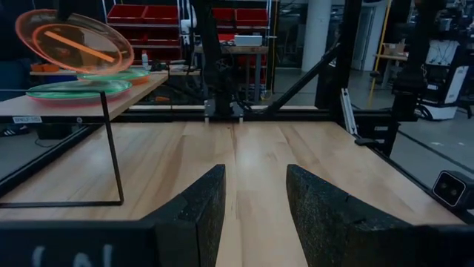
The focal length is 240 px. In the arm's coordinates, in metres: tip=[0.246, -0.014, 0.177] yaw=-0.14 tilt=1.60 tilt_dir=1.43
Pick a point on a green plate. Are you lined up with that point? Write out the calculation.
Green plate: pixel (114, 87)
Spot straight below the gripper: below the picture
Offset right in the picture ≈ -0.239 m
Offset up in the picture ≈ 0.344 m
Picture right, in the arm's axes = (cos(yaw), sin(yaw)) = (cos(-0.14), sin(-0.14)) = (0.990, -0.140)
Picture up, in the arm's axes = (-sin(yaw), cos(yaw)) = (0.140, 0.990)
Move = offset right × picture right + offset up × picture up = -0.239 × (0.990, -0.140) + 0.344 × (0.140, 0.990) = (-0.188, 0.374) m
Target = tip + move = (0.246, -0.014) + (-0.188, 0.374) = (0.058, 0.360) m
Distance to move = √((-0.188)² + 0.374²) = 0.419 m
Lined up (within 0.02 m)? 0.419 ≥ 0.02, so no
